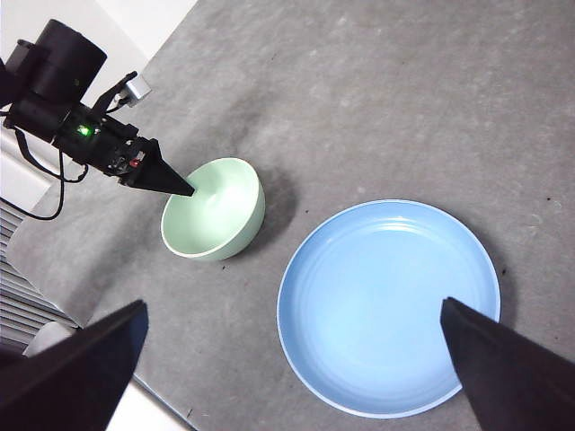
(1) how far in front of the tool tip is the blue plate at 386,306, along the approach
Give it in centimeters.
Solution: About 21.4 centimeters along the axis.
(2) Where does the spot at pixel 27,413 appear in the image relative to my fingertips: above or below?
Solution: In the image, the spot at pixel 27,413 is below the fingertips.
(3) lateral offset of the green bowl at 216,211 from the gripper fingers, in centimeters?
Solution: Around 10.2 centimeters left.
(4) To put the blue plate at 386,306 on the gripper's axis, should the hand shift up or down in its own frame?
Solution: Move the gripper down.
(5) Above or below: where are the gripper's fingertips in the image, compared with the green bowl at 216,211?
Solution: The gripper's fingertips appear below the green bowl at 216,211 in the image.
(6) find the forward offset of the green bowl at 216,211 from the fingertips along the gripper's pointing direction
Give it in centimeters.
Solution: 39.0 centimeters or so.
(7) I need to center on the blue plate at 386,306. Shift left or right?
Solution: Right for the blue plate at 386,306.
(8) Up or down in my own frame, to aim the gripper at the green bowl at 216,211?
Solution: It's down.
